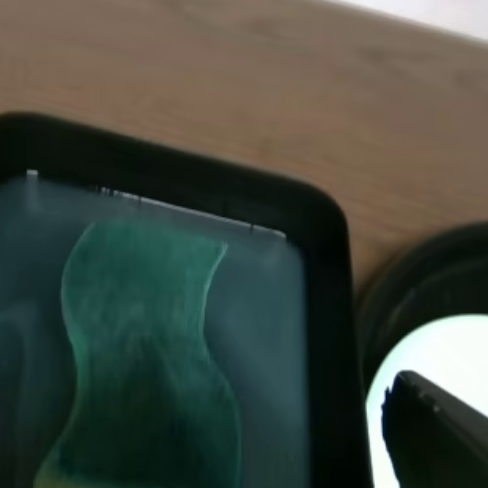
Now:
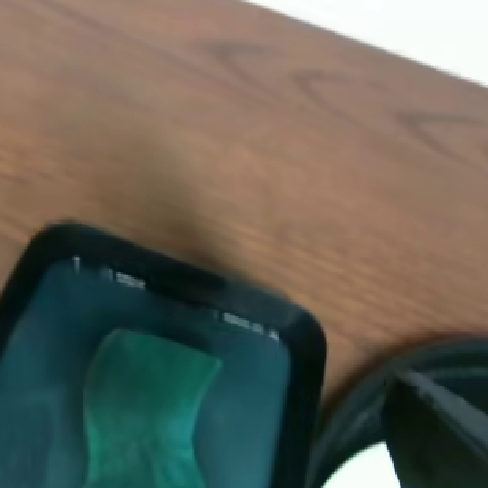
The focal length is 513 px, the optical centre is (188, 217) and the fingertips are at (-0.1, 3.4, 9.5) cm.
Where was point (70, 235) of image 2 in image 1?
[20, 129]
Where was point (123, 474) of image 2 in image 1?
[125, 373]
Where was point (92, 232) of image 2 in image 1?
[48, 121]
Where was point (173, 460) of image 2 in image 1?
[186, 357]
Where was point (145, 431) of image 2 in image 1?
[146, 321]
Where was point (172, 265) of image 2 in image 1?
[148, 152]
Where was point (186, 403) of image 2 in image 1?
[191, 292]
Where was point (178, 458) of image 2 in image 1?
[192, 356]
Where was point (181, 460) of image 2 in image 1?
[196, 358]
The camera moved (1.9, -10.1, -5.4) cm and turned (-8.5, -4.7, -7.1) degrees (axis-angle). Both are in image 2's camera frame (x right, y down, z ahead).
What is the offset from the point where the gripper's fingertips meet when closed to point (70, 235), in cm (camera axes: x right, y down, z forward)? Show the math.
Same point in image 1: (20, 129)
Lens distortion: small
With the camera's turn undone = (20, 129) rotated by (8.5, 4.7, 7.1) degrees = (77, 33)
Shift in y = 33 - 235 = -202 px
Pixels from centre = 33 - 217 = -184 px
Depth = (focal length * move down - pixels from centre * move ahead) / shift = (513 * (-10.1) - (-184) * (-5.4)) / (-202) = (-5181.3 - 993.6) / (-202) = -6174.9 / (-202) = 30.6 cm
Right of the camera = (x - centre x) * depth / focal length = (70 - 188) * 30.6 / 513 = -7.0 cm
Down from the camera = (y - centre y) * depth / focal length = (235 - 217) * 30.6 / 513 = 1.1 cm
Offset = (right, down, depth) - fingertips = (-7.0, 1.1, 30.6) - (-0.1, 3.4, 9.5) = (-6.9, -2.3, 21.1) cm
Between the fingers? no
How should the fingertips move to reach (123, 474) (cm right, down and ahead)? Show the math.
Same point in image 1: (125, 373)
Lens distortion: small
With the camera's turn undone = (125, 373) rotated by (8.5, 4.7, 7.1) degrees = (155, 286)
Shift in y = 286 - 474 = -188 px
Pixels from centre = 286 - 217 = 69 px
Depth = (focal length * move down - pixels from centre * move ahead) / shift = (513 * (-10.1) - 69 * (-5.4)) / (-188) = (-5181.3 - (-372.6)) / (-188) = -4808.7 / (-188) = 25.6 cm
Right of the camera ≈ -3.3 cm
Down from the camera ≈ 13.0 cm
Offset = (right, down, depth) - fingertips = (-3.3, 13.0, 25.6) - (-0.1, 3.4, 9.5) = (-3.2, 9.6, 16.1) cm
Between the fingers? no
